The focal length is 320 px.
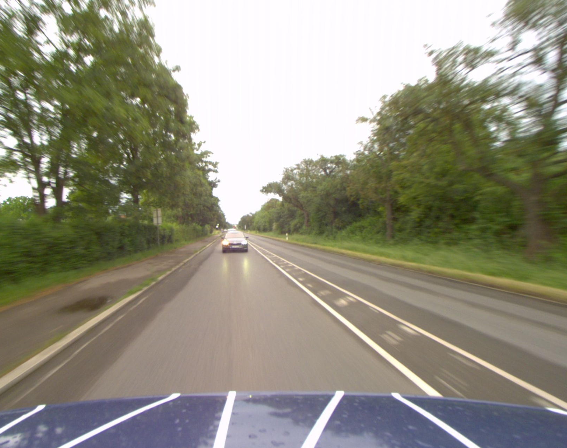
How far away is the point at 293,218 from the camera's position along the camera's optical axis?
57118mm

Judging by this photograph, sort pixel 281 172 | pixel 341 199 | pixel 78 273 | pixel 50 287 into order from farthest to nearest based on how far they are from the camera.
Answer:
pixel 281 172 > pixel 341 199 > pixel 78 273 > pixel 50 287

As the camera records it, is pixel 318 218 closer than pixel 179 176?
No

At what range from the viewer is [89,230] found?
1134 centimetres

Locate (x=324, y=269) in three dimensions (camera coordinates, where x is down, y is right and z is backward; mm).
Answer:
(1870, 1517, -13431)

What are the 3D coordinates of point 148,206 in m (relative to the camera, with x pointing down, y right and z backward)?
(-1.37, -10.79, -23.75)

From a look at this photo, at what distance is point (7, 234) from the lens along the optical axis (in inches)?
288

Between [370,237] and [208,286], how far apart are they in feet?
65.0

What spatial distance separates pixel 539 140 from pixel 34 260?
1531 centimetres

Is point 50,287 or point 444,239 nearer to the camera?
point 50,287

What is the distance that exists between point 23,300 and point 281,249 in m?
19.8

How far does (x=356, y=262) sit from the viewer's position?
16.4m

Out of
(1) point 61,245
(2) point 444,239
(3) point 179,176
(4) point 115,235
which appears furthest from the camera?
(3) point 179,176

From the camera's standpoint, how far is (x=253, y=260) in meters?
16.4

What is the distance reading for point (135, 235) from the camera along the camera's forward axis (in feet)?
59.3

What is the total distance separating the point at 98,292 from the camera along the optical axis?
7.78m

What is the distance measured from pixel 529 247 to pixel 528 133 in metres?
4.23

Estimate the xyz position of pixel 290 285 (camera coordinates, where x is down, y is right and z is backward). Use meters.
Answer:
(1.77, 0.11, -9.28)

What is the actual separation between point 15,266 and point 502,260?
54.5 ft

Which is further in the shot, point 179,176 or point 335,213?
point 335,213

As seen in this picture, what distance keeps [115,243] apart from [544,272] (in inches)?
658

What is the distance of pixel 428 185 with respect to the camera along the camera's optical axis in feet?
63.4

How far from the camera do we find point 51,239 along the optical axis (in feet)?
29.6
